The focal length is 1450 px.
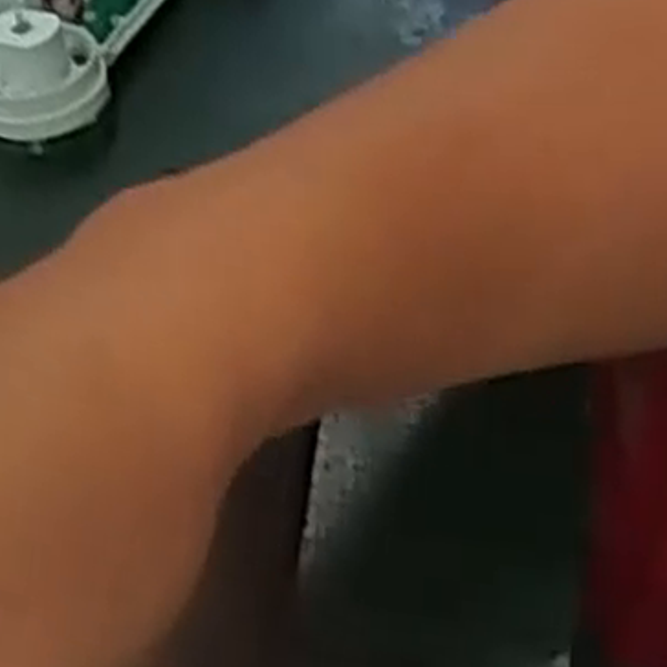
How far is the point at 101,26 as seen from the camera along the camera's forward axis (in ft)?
1.484

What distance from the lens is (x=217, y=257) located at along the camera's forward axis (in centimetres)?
24.2

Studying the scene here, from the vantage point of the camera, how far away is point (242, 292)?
24.2 cm

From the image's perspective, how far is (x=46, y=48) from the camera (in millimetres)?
414

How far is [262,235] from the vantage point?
0.248 meters

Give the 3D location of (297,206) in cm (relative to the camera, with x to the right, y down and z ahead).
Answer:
(-0.6, -2.2, 25.3)

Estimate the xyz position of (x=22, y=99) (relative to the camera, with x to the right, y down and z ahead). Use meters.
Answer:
(-0.088, -0.066, 0.414)

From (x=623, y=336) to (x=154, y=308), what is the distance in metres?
0.132

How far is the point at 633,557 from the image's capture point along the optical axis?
994 mm

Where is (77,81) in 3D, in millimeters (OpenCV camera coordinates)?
(-73, -72, 419)

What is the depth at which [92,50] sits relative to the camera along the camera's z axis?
431 millimetres

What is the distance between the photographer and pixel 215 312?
0.236 metres

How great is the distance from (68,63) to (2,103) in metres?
0.022

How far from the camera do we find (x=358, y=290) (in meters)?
0.260
